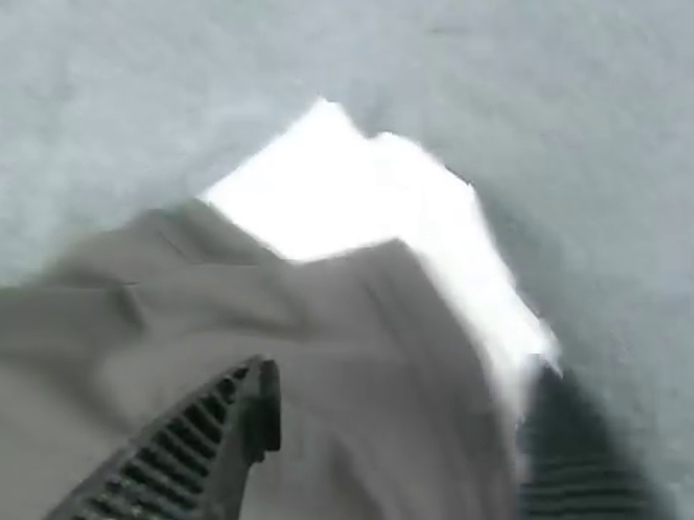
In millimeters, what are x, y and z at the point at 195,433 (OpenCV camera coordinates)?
(-25, 28, 106)

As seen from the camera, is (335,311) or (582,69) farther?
(582,69)

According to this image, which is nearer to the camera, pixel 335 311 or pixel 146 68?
pixel 335 311

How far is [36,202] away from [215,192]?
0.08 m

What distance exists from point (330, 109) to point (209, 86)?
0.06 metres

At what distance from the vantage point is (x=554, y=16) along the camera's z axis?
0.30m

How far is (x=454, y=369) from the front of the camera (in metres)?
0.23

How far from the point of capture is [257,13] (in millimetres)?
314

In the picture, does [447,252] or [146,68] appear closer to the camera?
[447,252]

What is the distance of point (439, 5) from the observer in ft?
1.01

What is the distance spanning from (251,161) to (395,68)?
76 millimetres

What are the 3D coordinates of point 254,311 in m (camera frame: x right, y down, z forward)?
(-0.033, 0.018, 0.235)

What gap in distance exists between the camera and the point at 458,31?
30.4 centimetres

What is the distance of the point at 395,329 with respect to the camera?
0.23 m

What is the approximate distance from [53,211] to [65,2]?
4.38 inches

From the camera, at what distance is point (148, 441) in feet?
0.34

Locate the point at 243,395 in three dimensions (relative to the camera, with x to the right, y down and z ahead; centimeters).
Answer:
(-1.9, 2.5, 12.0)

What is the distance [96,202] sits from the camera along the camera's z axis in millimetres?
284

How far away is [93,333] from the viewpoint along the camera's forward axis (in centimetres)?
23.4

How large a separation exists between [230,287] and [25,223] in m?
0.11

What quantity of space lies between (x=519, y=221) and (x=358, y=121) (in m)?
0.08
